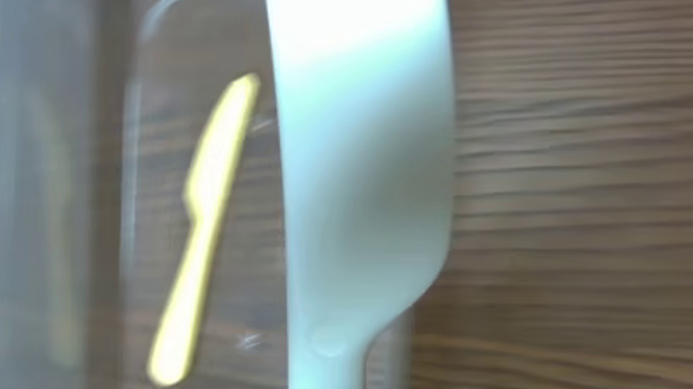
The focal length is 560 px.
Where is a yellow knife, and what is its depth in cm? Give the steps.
Position in the image: (208, 189)
Endpoints: (160, 386), (235, 80)
Size in the image = sqrt((235 - 160)**2 + (386 - 80)**2) = 315 px
True size ~ 18.0 cm
Depth = focal length * true size / size in the image = 560 * 18.0 / 315 = 32.0 cm
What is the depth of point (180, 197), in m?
0.323
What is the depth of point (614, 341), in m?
0.266
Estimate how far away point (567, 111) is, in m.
0.270
